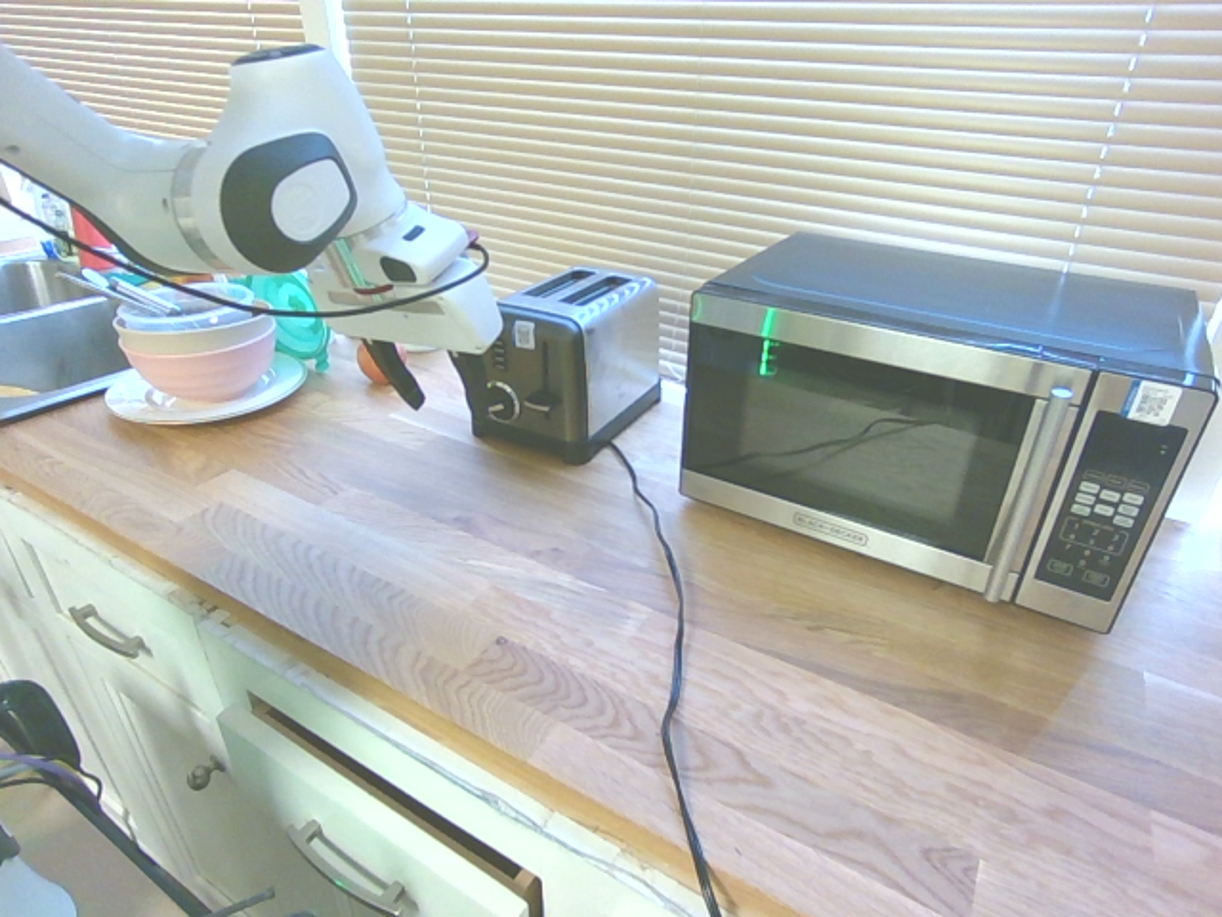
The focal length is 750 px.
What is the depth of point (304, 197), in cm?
51.3
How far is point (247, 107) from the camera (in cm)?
50.6
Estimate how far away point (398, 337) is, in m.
0.692
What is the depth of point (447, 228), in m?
0.617
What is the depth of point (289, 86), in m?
0.517
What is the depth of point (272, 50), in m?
0.518
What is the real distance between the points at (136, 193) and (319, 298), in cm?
19.7
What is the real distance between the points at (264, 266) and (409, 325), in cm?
16.6
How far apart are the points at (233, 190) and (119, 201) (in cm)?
10.9
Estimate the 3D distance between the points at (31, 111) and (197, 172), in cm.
9.8
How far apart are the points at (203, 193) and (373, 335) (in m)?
0.231
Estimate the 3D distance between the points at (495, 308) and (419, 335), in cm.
8.1
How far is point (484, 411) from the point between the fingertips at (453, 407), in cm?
4.9
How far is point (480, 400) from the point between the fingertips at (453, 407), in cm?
5.7
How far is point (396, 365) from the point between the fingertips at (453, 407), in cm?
7.0
